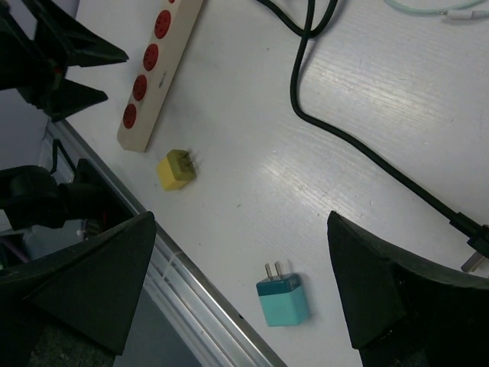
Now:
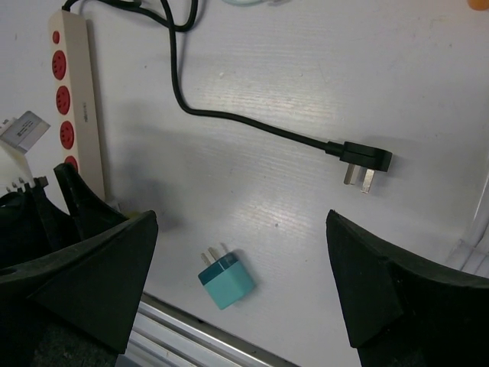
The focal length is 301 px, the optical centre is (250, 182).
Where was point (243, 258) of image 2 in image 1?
[306, 284]
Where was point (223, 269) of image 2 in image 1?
[284, 291]
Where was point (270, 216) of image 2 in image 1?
hidden
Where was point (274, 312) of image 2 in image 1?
[321, 349]
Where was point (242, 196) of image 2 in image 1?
hidden
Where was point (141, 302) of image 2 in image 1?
[192, 276]
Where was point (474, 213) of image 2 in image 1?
out of view
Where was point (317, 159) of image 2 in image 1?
[433, 222]
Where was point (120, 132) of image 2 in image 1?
[220, 109]
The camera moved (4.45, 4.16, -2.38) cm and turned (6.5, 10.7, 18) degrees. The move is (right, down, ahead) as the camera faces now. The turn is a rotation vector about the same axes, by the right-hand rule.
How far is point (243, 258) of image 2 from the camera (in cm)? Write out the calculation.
Match in image 1: (306, 284)
Lens distortion: small
Corrected for the turn = (306, 284) rotated by (-6.5, -10.7, -18) degrees = (286, 306)
Disparity in y = 306 − 258 = 48 px
Pixels from centre = 306 − 182 = 124 px
Depth = (focal length × move down − pixels from centre × move ahead) ÷ disparity = (301 × 4.16 − 124 × (-2.38)) ÷ 48 = (1252.16 − (-295.12)) ÷ 48 = 1547.28 ÷ 48 = 32.2 cm
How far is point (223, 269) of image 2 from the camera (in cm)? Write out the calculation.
Match in image 1: (284, 291)
Lens distortion: small
Corrected for the turn = (284, 291) rotated by (-6.5, -10.7, -18) degrees = (267, 321)
Disparity in y = 321 − 269 = 52 px
Pixels from centre = 321 − 182 = 139 px
Depth = (focal length × move down − pixels from centre × move ahead) ÷ disparity = (301 × 4.16 − 139 × (-2.38)) ÷ 52 = (1252.16 − (-330.82)) ÷ 52 = 1582.98 ÷ 52 = 30.4 cm
